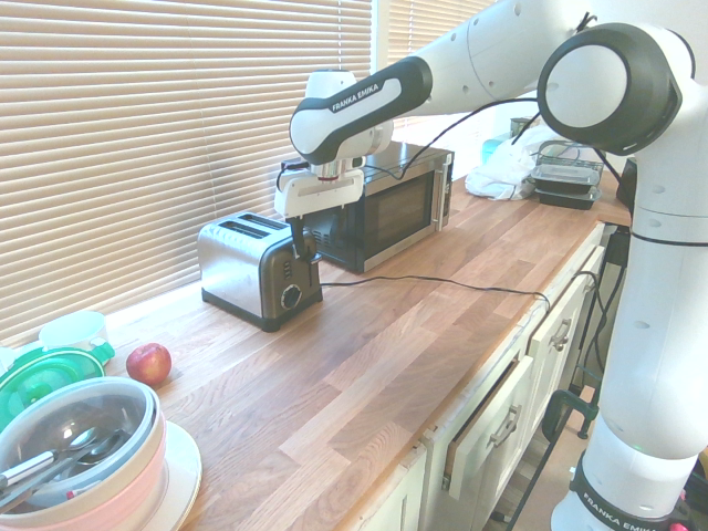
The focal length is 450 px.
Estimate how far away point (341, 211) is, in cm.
92.6
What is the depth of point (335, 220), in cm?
93.1
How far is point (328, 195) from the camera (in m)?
0.869
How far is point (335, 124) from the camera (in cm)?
63.2
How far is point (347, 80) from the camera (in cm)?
74.1
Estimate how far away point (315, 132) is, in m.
0.653
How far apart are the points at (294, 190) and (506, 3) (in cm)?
44.5
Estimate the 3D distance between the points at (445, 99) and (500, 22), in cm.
10.1
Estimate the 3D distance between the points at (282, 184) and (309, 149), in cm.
14.3
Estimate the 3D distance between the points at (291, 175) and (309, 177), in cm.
3.4
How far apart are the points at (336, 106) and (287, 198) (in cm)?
22.8
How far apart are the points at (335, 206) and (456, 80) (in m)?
0.425
